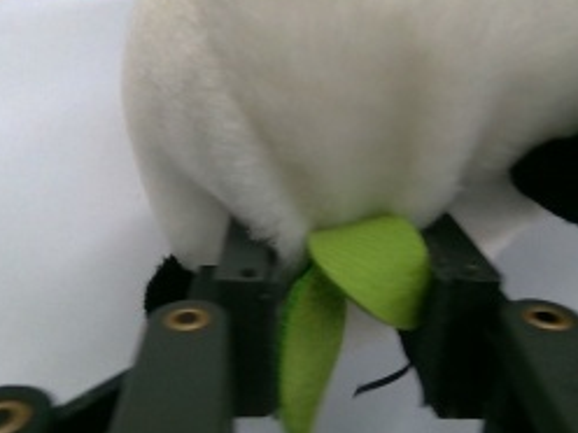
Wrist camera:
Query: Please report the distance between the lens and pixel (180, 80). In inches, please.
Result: I'd say 3.3 in.
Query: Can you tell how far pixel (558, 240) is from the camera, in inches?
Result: Estimated at 8.1 in.
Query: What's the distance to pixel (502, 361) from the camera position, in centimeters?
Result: Somewhere near 7.0 cm.
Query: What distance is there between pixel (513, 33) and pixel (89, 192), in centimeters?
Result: Best guess: 14.1 cm.
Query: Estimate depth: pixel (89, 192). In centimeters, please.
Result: Around 17.5 cm.
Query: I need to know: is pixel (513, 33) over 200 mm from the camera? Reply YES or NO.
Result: NO.
